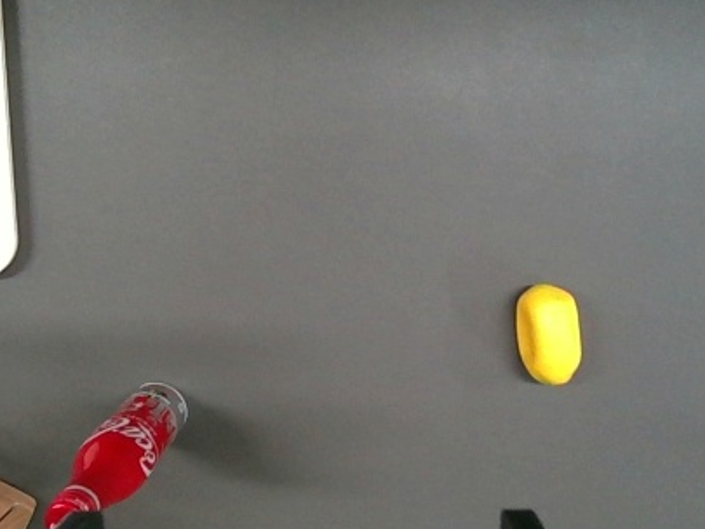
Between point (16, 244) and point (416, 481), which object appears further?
point (416, 481)

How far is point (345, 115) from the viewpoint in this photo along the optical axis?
0.543 meters

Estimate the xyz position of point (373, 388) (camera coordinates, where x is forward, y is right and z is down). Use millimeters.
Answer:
(582, 18, 109)

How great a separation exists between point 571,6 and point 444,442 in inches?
14.72

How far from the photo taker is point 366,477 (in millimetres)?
596

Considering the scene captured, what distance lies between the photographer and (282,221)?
557 mm

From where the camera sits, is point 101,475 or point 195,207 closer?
point 101,475

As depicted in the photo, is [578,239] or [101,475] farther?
[578,239]

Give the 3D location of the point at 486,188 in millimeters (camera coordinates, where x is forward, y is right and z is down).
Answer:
(553, 109, -61)

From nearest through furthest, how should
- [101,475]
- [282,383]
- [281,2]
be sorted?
1. [101,475]
2. [281,2]
3. [282,383]

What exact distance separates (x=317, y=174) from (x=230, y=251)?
0.318 ft

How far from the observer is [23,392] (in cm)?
58.3

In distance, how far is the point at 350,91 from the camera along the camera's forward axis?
53.9cm

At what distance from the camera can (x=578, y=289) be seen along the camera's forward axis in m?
0.567

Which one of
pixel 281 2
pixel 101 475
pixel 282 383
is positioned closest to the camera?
pixel 101 475

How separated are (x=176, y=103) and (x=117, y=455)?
276 mm

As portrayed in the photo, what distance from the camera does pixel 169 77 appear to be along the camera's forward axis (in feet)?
1.762

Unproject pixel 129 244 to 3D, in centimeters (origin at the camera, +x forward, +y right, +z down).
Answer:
(56.0, -18.7, -1.7)

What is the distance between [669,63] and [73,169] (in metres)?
0.485

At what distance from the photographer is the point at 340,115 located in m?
0.543

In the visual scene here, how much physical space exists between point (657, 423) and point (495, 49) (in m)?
0.350

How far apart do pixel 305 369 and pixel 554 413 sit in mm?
221

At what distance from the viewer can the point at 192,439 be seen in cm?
59.0
